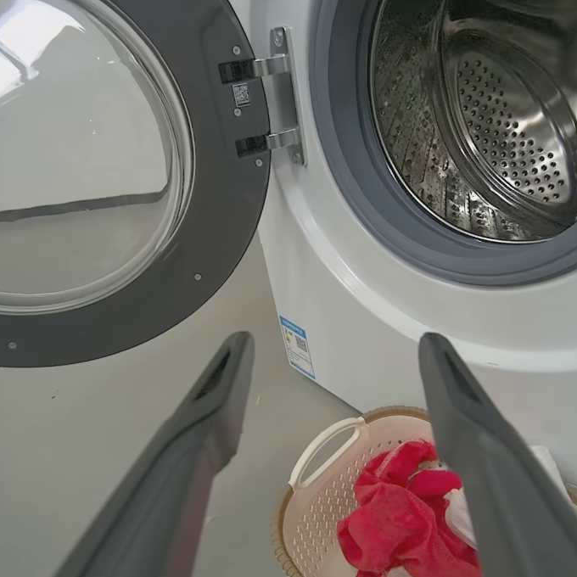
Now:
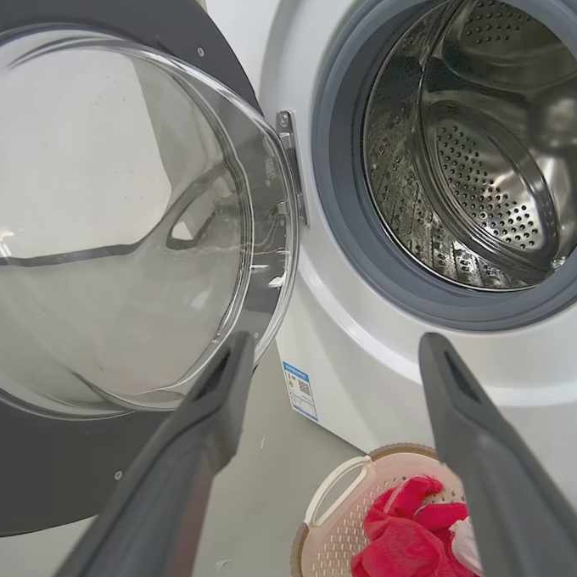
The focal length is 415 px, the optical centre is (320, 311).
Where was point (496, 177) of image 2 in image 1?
[522, 121]
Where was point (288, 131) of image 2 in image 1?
[283, 52]
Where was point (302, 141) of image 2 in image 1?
[299, 65]
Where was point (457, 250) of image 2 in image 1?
[473, 202]
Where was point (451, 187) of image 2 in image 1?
[471, 131]
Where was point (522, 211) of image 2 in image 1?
[548, 160]
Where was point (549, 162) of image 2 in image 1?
out of view
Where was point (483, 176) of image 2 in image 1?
[507, 118]
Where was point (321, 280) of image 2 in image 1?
[316, 223]
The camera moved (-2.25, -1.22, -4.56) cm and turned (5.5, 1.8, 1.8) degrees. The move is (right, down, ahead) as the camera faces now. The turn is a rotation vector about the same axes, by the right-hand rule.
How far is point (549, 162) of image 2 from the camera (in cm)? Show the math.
In image 1: out of view, so can't triangulate
Estimated depth ≈ 67.3 cm
